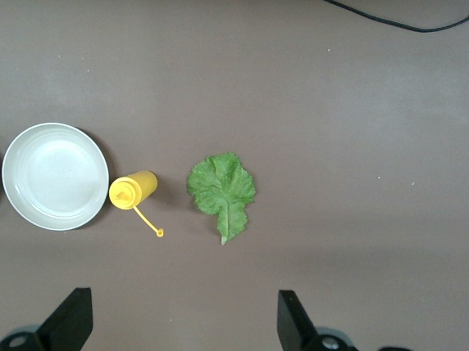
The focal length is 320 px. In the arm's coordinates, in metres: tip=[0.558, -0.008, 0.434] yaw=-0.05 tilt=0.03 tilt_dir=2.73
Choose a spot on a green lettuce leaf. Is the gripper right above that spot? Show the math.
Green lettuce leaf: pixel (221, 188)
Spot straight below the gripper: (207, 191)
Error right in the image ≈ 0.026 m
Error up in the image ≈ 0.005 m
Image right, in the arm's axes = (cos(yaw), sin(yaw)) = (cos(-0.05), sin(-0.05)) = (0.999, -0.050)
Image up, in the arm's axes = (-sin(yaw), cos(yaw)) = (0.050, 0.999)
Move = error right × image right + error up × image up = 0.026 × (0.999, -0.050) + 0.005 × (0.050, 0.999) = (0.026, 0.004) m
New position = tip + move = (0.558, -0.008) + (0.026, 0.004) = (0.584, -0.004) m
Distance to move = √(0.026² + 0.004²) = 0.026 m
Lined up (within 0.02 m)? 0.026 ≥ 0.02, so no
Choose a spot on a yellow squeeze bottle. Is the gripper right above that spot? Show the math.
Yellow squeeze bottle: pixel (130, 189)
Spot straight below the gripper: (207, 191)
Error right in the image ≈ -0.105 m
Error up in the image ≈ 0.022 m
Image right, in the arm's axes = (cos(yaw), sin(yaw)) = (cos(-0.05), sin(-0.05)) = (0.999, -0.050)
Image up, in the arm's axes = (-sin(yaw), cos(yaw)) = (0.050, 0.999)
Move = error right × image right + error up × image up = -0.105 × (0.999, -0.050) + 0.022 × (0.050, 0.999) = (-0.104, 0.027) m
New position = tip + move = (0.558, -0.008) + (-0.104, 0.027) = (0.454, 0.019) m
Distance to move = √((-0.104)² + 0.027²) = 0.107 m
Lined up (within 0.02 m)? 0.107 ≥ 0.02, so no
